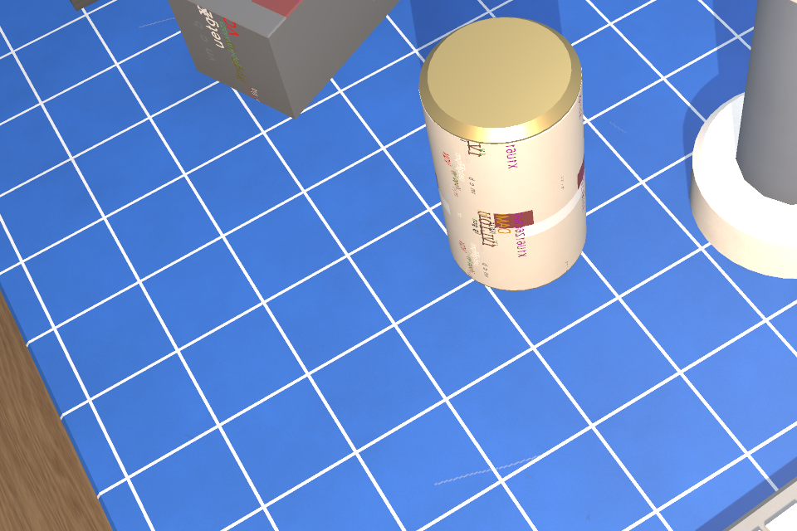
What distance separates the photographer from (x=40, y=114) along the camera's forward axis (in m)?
0.700

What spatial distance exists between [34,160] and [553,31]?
0.308 meters

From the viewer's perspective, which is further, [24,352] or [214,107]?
[24,352]

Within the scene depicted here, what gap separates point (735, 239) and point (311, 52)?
9.27 inches

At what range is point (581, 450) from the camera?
1.807 feet

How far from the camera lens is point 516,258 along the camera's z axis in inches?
22.39

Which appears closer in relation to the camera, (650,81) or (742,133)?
(742,133)

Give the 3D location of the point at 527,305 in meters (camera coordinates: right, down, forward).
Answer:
(0.060, 0.019, 0.593)

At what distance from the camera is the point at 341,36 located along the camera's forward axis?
0.672 metres

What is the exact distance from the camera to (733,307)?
57.7cm

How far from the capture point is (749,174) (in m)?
0.565

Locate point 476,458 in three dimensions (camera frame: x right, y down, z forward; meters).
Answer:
(0.034, 0.084, 0.556)

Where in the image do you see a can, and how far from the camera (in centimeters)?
(508, 149), 50.1 centimeters

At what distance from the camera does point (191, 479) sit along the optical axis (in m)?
0.570

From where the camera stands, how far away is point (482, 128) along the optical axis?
0.497 m

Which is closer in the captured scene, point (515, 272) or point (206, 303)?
point (515, 272)

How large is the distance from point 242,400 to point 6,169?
203 mm

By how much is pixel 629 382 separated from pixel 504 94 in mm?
147
